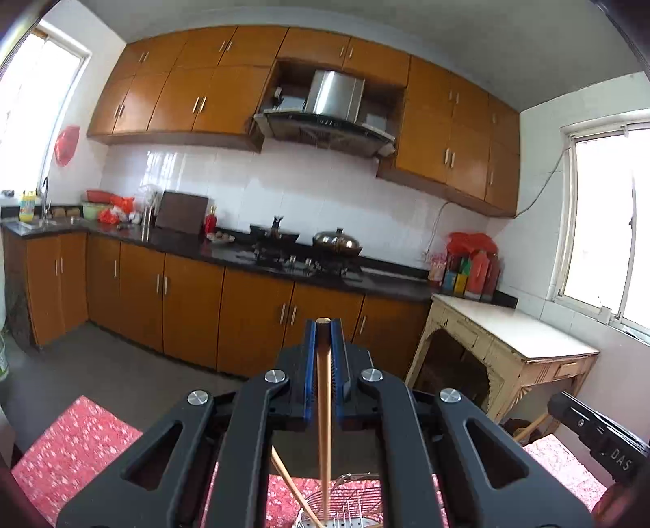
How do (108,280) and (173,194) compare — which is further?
(173,194)

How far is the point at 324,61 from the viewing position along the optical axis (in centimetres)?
121.6

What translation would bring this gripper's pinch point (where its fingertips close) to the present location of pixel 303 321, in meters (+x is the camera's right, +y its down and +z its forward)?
(-0.109, 0.264, 1.139)

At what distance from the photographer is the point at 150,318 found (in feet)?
3.944

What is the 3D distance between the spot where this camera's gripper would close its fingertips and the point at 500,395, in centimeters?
84.7

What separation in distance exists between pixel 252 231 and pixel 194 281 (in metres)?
0.443

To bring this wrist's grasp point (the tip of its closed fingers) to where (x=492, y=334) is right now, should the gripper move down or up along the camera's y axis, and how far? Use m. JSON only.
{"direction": "down", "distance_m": 0.220}

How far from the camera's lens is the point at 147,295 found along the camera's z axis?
1176 mm

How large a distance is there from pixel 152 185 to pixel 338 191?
1.478 metres

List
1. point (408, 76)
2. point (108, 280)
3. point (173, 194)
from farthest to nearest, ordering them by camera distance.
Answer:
point (173, 194) → point (408, 76) → point (108, 280)

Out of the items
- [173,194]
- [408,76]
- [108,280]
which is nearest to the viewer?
[108,280]

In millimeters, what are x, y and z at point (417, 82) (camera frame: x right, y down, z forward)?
(627, -1220, 1271)

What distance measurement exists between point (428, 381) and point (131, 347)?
1787 millimetres

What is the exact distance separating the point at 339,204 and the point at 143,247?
1.306 metres

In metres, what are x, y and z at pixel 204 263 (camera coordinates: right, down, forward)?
(-0.612, -0.001, 1.176)

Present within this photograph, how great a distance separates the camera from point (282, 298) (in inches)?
48.75

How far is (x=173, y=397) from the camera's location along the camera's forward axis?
983 millimetres

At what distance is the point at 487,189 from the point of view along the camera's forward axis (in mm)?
1426

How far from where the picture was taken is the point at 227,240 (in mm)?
1575

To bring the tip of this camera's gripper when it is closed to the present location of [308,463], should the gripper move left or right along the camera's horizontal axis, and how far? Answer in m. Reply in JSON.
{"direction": "left", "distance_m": 0.070}

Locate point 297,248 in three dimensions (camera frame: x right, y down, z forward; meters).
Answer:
(-0.175, -0.099, 1.612)

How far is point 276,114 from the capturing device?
1199 millimetres

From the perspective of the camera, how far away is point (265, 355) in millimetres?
1291

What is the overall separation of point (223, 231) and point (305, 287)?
83.1 centimetres

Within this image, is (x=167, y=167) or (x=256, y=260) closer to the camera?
(x=256, y=260)

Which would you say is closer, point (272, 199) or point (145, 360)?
point (145, 360)

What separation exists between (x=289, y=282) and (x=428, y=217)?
1209mm
